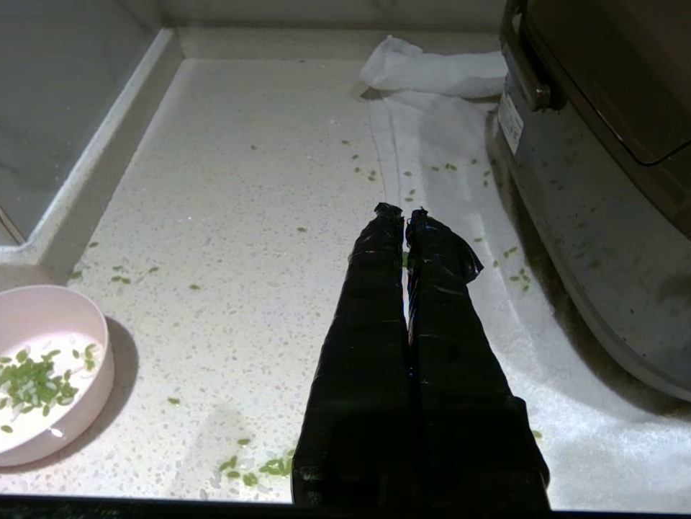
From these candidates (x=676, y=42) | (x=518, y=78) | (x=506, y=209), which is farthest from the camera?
(x=506, y=209)

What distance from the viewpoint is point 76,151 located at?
1.386ft

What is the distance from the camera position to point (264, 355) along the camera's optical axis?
342 millimetres

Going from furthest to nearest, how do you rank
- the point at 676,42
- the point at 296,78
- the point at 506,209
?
the point at 296,78 > the point at 506,209 > the point at 676,42

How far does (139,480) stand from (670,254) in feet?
1.06

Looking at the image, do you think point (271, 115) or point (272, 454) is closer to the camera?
point (272, 454)

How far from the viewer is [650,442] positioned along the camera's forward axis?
0.29 metres

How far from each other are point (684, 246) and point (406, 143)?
1.082 feet

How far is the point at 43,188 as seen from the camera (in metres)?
0.38

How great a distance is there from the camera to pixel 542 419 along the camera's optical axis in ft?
1.00

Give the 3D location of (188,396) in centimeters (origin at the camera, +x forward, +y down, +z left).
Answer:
(32.2, 9.4, 10.7)

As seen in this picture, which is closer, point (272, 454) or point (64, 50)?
point (272, 454)

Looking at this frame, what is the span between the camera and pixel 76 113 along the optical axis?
1.384 feet

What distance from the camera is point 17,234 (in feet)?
1.16

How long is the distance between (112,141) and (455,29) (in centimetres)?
45.4

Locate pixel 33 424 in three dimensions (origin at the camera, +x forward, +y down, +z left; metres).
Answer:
(0.304, 0.107, 0.201)

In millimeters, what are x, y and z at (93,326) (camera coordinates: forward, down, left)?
(335, 48, 178)

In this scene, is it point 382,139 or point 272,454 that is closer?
point 272,454

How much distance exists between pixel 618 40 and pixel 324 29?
451 mm

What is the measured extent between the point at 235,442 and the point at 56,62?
1.123ft

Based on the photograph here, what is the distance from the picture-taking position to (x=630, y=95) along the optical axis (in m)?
0.24

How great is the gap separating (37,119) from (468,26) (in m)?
0.52

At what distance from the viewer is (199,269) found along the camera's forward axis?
0.40m
